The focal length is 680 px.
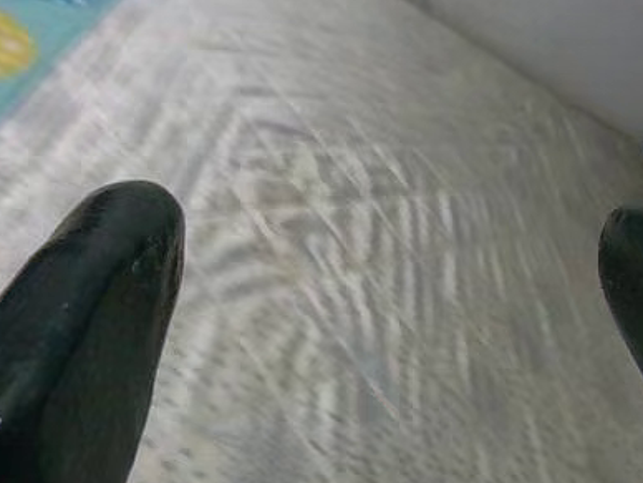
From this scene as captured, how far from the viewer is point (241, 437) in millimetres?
505

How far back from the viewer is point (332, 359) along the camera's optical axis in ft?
1.979

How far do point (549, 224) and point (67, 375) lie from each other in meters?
1.050

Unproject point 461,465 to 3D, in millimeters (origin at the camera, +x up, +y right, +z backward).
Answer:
(-194, 124, -599)

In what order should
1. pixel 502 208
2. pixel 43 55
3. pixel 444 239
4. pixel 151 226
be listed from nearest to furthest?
pixel 151 226 → pixel 43 55 → pixel 444 239 → pixel 502 208

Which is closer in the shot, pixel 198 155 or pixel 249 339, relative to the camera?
pixel 249 339

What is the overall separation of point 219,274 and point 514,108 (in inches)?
37.02

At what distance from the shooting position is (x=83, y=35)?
740 mm

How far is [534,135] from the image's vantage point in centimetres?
130.3

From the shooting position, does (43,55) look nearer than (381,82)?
Yes

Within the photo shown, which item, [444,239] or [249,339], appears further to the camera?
[444,239]

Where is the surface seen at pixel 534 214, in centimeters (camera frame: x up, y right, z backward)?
(4.2, 33.8, -104.3)

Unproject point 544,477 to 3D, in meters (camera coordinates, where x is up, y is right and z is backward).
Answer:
(-0.221, 0.212, -0.644)

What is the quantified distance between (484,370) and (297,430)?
254 mm

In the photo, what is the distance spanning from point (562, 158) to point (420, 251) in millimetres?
638

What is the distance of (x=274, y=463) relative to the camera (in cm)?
50.4

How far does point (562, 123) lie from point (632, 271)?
1.468 m

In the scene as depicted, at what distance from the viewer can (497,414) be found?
0.670 m

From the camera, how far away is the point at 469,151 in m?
1.072

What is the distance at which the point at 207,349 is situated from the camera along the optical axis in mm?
543

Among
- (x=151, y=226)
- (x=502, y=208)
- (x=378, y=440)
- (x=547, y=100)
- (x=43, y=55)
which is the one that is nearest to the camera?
(x=151, y=226)

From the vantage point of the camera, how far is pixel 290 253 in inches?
26.55

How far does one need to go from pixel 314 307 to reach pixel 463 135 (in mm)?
585
